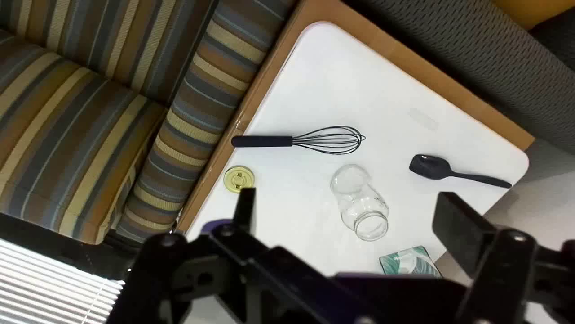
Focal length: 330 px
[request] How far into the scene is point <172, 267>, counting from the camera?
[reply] 0.095 metres
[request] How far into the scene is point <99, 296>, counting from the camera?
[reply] 1.152 metres
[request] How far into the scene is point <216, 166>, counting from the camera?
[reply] 0.745 metres
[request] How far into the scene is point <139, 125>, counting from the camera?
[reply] 0.842 metres
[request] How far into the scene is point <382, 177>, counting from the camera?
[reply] 0.741 metres
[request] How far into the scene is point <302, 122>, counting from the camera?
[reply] 0.667 metres
